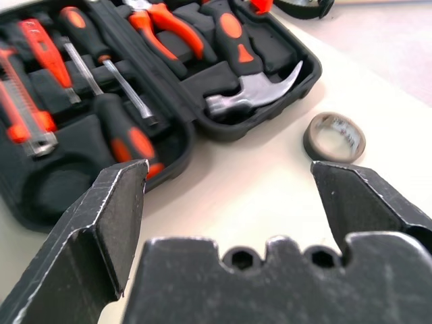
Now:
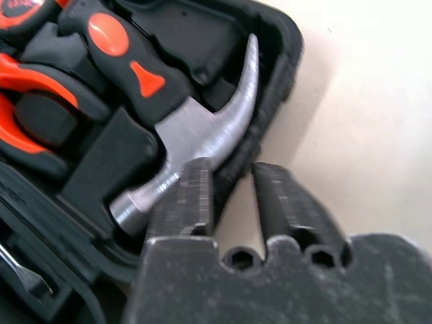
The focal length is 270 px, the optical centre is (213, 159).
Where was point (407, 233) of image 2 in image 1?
[313, 205]
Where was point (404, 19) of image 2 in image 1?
[343, 109]
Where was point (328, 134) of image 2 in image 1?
[291, 148]
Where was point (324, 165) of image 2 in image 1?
[284, 162]
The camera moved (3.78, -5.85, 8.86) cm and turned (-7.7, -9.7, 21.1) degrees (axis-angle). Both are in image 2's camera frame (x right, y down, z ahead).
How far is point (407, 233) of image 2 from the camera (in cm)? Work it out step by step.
In image 1: (313, 205)
Lens distortion: small
Without the rotation = (313, 205) rotated by (7.7, 9.7, -21.1) degrees = (372, 121)
Disparity in y = 121 − 233 = -112 px
Pixels from centre = 121 − 159 = -38 px
Depth = (focal length × move down − pixels from centre × move ahead) ÷ disparity = (270 × (-5.85) − (-38) × 8.86) ÷ (-112) = (-1579.5 − (-336.68)) ÷ (-112) = -1242.82 ÷ (-112) = 11.1 cm
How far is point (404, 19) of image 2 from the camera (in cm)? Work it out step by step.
In image 1: (343, 109)
Lens distortion: small
Without the rotation = (343, 109) rotated by (7.7, 9.7, -21.1) degrees = (373, 4)
Disparity in x = 373 − 404 = -31 px
Pixels from centre = 373 − 213 = 160 px
Depth = (focal length × move right − pixels from centre × move ahead) ÷ disparity = (270 × 3.78 − 160 × 8.86) ÷ (-31) = (1020.6 − 1417.6) ÷ (-31) = -397 ÷ (-31) = 12.8 cm
